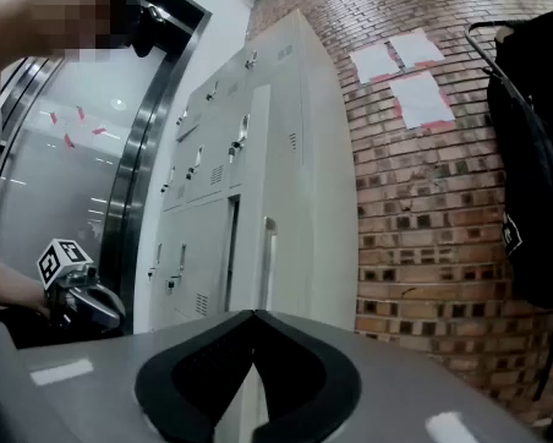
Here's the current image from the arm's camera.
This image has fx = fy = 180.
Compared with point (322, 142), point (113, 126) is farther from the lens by 42cm.
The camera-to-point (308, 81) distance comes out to 46cm.
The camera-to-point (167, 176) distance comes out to 97cm.
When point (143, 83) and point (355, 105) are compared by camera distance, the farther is point (143, 83).
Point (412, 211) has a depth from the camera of 60cm.
